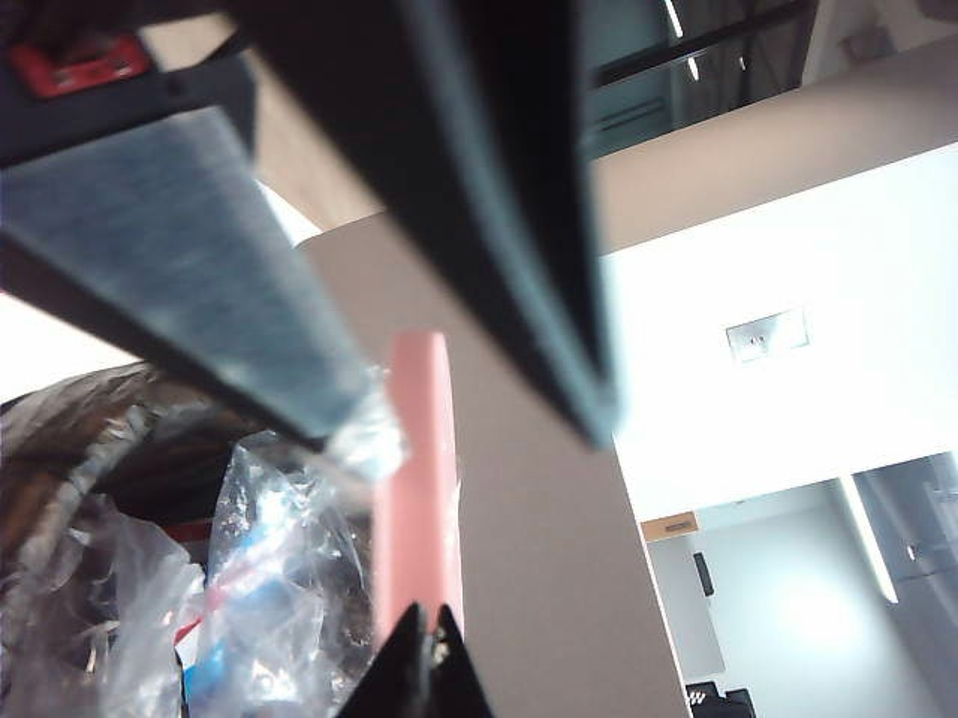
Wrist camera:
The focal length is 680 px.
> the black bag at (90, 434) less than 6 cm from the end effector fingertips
No.
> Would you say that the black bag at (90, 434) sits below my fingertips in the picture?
No.
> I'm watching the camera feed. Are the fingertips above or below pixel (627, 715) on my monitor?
Above.
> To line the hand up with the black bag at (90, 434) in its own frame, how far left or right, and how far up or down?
8.8 cm to the left, 2.1 cm down.
